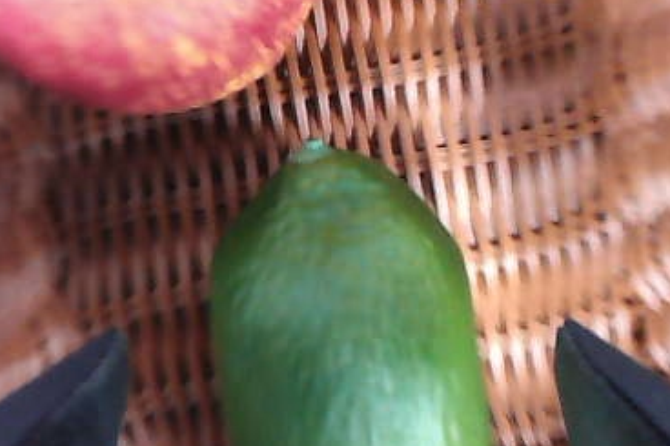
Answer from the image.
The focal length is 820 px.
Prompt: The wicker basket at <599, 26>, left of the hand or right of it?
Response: right

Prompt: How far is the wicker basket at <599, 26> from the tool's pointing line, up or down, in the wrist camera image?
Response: up by 3.0 centimeters

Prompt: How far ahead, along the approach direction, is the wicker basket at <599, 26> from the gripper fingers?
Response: 8.9 centimeters

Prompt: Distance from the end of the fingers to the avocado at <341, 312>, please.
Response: 1.7 centimeters

